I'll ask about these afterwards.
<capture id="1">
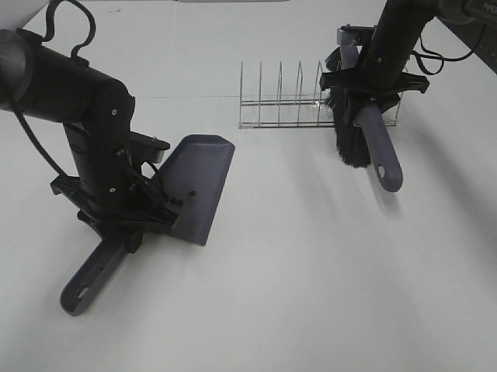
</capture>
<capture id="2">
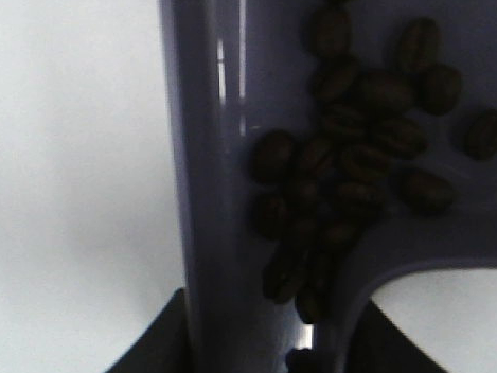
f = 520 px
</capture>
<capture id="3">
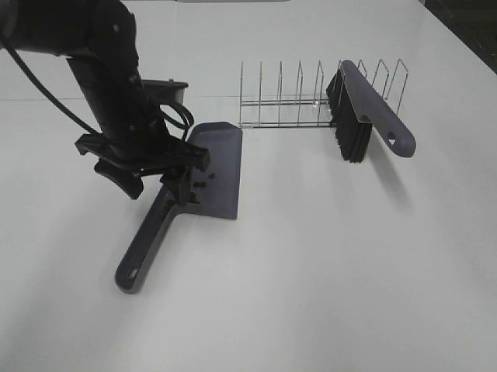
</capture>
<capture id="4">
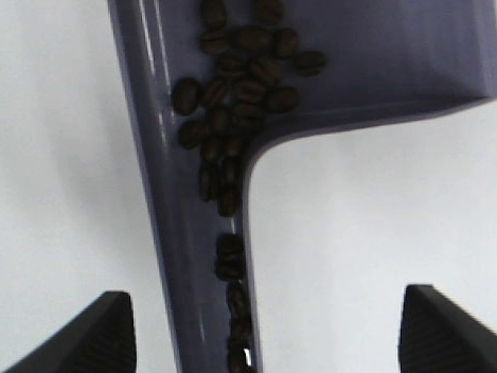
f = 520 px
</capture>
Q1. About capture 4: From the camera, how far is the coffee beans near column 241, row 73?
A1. 194 mm, roughly.

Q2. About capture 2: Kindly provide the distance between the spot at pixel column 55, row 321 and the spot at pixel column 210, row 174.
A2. About 69 mm apart.

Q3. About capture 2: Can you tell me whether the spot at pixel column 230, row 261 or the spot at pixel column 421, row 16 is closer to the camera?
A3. The spot at pixel column 421, row 16 is closest.

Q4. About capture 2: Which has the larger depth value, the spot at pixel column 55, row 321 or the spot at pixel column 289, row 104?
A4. Farther: the spot at pixel column 55, row 321

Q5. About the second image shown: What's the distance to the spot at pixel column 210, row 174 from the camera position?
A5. Estimated at 135 mm.

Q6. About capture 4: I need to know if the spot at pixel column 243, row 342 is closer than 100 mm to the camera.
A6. No.

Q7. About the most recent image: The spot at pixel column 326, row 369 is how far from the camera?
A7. It's 243 mm away.

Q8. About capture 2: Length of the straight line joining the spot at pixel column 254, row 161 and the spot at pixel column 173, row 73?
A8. ~29 mm

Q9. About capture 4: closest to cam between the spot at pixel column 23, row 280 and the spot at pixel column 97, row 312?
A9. The spot at pixel column 97, row 312, I think.

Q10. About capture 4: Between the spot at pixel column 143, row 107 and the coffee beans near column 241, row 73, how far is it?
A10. roughly 38 mm

